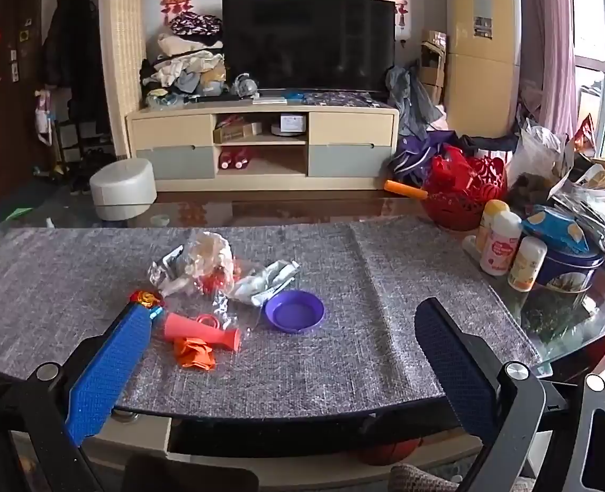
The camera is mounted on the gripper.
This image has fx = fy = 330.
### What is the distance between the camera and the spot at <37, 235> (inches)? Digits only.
21.7

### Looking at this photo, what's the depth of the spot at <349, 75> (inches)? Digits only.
70.9

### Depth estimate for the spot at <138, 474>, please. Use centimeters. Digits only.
33.0

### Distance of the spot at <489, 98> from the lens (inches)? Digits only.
60.8

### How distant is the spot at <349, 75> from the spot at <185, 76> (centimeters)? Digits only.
99.1

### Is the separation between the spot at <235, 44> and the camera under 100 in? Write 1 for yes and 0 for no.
1

